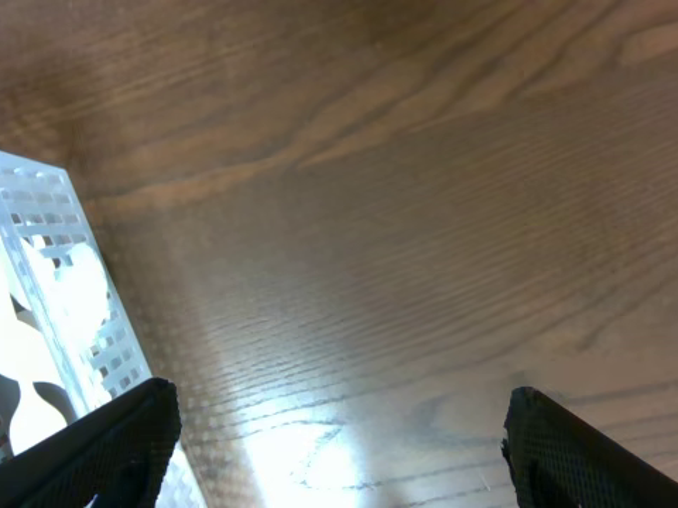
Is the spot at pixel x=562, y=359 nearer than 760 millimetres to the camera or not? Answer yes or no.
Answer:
yes
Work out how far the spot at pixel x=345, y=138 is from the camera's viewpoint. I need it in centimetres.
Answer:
Around 30.4 centimetres.
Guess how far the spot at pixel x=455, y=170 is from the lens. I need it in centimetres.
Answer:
About 30.6 centimetres.
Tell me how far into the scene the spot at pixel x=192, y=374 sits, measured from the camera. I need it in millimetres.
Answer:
Around 322 millimetres.
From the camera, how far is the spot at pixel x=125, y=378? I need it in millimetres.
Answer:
That's 288 millimetres.
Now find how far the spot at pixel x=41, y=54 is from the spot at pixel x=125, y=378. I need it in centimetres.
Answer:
Somewhere around 22.1 centimetres.
